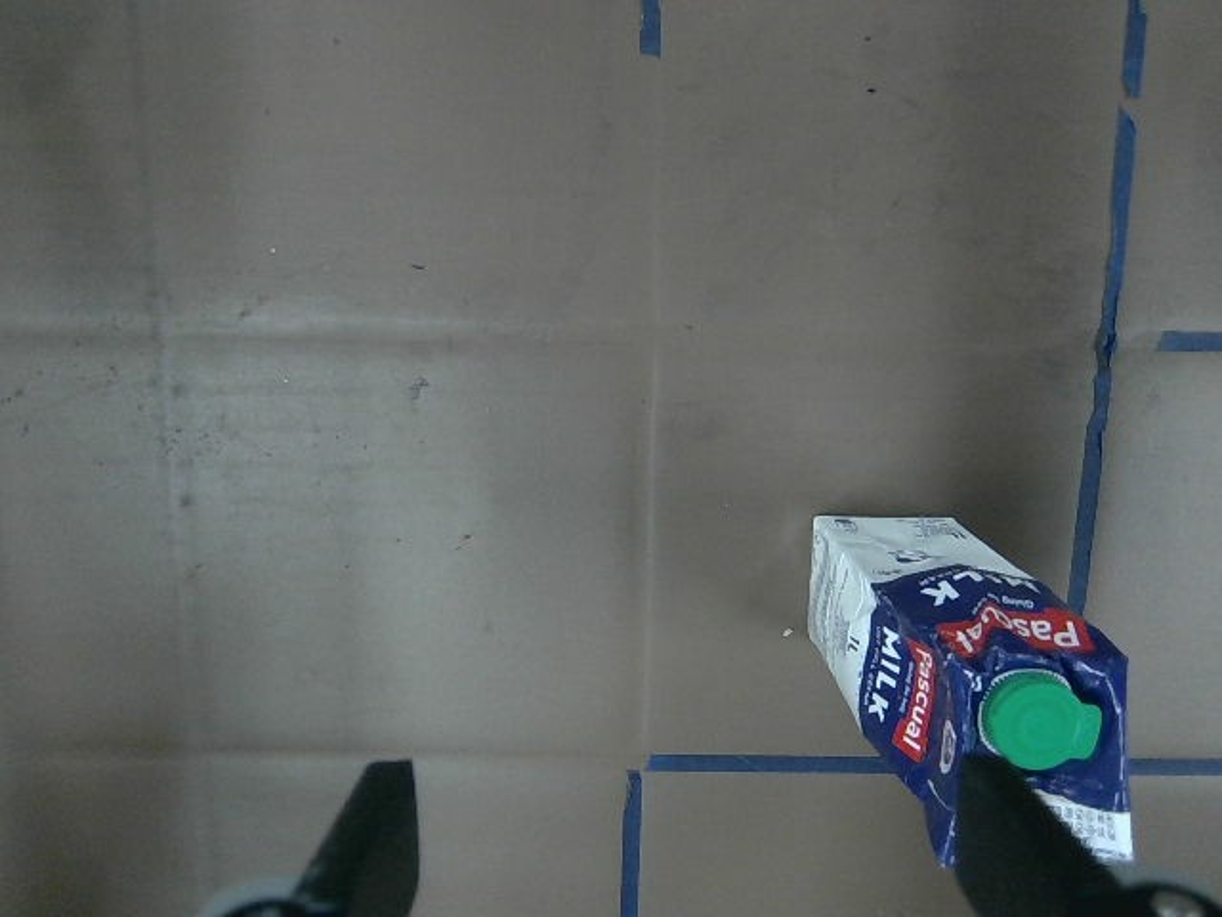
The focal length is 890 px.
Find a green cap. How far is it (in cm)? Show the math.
Position in the image: (1037, 725)
Endpoints: (980, 719), (1100, 719)
Size in the image = 1100 - 980 = 120 px
Physical size: about 3.8 cm
Distance = focal length * physical size / size in the image = 890 * 3.8 / 120 = 28.2 cm
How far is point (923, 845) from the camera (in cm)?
49.9
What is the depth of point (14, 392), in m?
0.450
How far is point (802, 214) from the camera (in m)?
0.435
